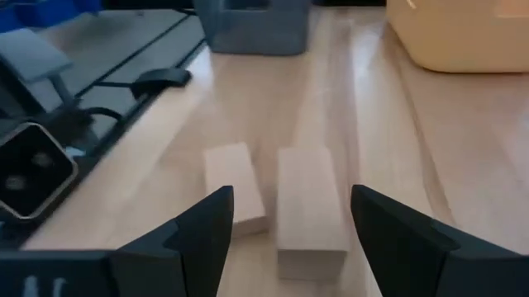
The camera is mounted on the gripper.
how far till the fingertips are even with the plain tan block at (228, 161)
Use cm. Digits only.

5.8

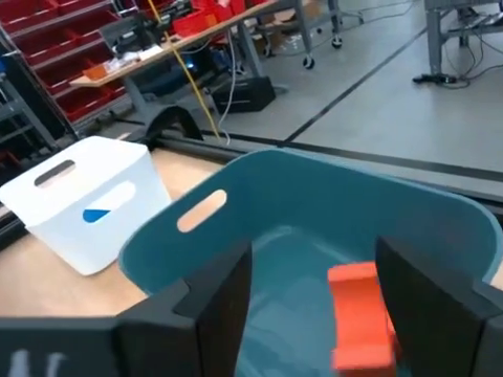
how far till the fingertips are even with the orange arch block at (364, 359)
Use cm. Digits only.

3.4

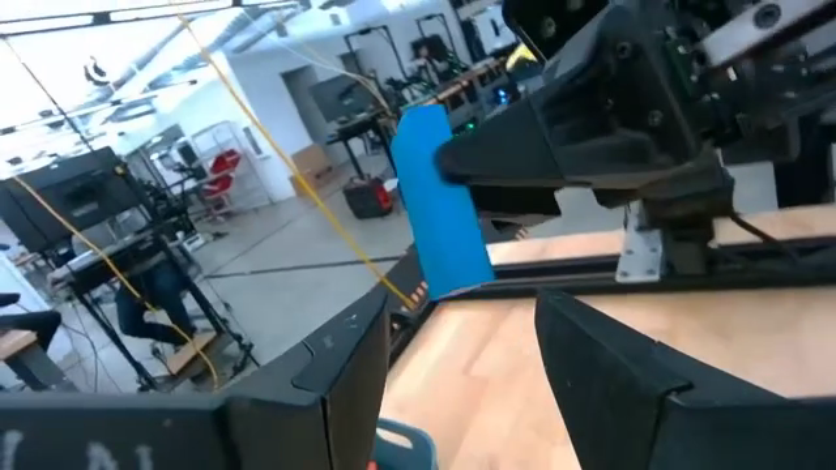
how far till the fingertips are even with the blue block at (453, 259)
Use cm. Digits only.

3.3

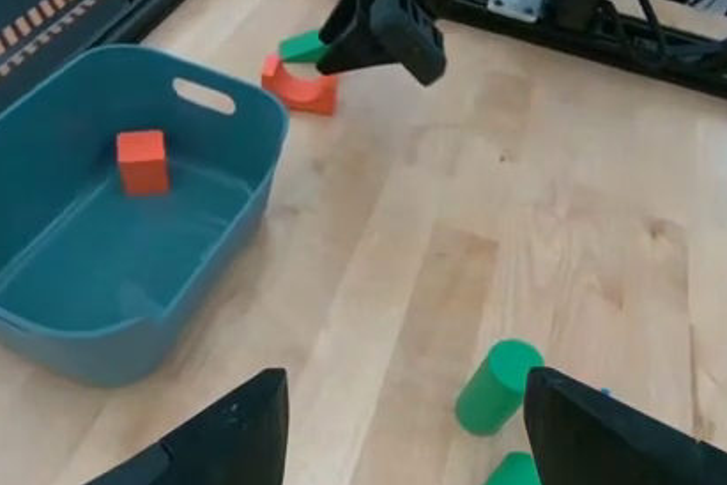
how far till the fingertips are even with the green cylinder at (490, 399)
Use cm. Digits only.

16.4

